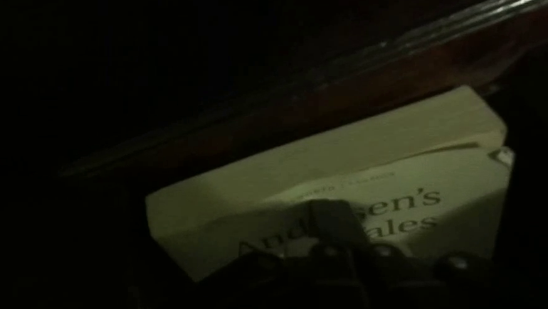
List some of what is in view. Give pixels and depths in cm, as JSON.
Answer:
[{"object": "ledge", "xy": [473, 20], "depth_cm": 15.1}]

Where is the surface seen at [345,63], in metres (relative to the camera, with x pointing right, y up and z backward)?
(0.024, 0.030, -0.156)

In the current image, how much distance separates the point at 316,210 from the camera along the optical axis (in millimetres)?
152

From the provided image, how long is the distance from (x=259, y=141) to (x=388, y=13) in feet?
0.203

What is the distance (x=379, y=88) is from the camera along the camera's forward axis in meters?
0.162

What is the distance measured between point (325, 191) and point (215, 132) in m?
0.044

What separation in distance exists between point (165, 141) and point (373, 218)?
0.261 ft

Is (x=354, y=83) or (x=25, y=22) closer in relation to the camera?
(x=25, y=22)

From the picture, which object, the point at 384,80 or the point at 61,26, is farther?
the point at 384,80

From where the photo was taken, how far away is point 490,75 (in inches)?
6.64

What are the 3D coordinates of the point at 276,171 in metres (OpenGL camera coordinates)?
(0.001, -0.006, -0.158)

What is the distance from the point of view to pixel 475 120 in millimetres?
150

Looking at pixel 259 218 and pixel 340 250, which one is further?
pixel 259 218

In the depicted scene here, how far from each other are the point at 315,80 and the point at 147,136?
62 mm

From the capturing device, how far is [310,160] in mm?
158

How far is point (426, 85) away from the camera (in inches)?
6.56

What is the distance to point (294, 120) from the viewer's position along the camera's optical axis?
6.57 inches

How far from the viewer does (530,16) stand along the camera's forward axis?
0.151 m
